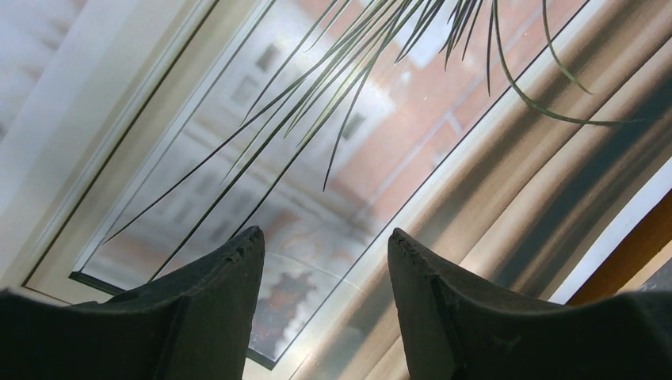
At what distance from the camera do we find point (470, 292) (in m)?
0.079

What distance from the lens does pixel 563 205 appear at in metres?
0.190

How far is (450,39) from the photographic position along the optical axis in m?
0.137

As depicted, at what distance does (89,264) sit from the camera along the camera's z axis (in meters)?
0.141

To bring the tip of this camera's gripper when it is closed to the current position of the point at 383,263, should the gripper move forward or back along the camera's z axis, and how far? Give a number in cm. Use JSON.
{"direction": "forward", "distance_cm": 2.7}

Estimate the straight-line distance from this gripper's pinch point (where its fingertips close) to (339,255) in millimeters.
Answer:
23

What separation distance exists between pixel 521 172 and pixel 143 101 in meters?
0.173

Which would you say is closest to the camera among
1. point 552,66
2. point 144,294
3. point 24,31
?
point 144,294

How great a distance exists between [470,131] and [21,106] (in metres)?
0.173

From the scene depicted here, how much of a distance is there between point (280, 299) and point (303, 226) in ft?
0.139

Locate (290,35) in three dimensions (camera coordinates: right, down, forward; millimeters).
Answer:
(-14, -57, 123)

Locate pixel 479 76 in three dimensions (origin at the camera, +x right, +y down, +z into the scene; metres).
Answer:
(0.064, -0.050, 0.146)

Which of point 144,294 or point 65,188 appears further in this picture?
point 65,188

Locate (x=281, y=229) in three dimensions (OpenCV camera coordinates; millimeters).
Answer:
(-22, 17, 154)

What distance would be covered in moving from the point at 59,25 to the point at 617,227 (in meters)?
0.293

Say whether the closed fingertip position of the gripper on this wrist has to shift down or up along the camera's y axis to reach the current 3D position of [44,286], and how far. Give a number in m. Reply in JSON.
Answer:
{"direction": "down", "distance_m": 0.021}

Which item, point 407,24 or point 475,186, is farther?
point 475,186

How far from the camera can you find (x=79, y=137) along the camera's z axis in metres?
0.121

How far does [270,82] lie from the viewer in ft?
0.421

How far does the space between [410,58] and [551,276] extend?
168mm

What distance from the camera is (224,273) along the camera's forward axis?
9.5 centimetres

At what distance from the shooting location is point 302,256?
16.3cm

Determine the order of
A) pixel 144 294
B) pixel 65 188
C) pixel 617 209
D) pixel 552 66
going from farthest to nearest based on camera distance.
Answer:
pixel 617 209 → pixel 552 66 → pixel 65 188 → pixel 144 294

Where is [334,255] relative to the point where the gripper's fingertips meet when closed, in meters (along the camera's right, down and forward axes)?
(0.004, 0.012, 0.017)

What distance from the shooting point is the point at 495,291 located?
0.262ft

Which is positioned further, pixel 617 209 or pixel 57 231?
pixel 617 209

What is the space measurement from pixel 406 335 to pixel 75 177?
0.132 m
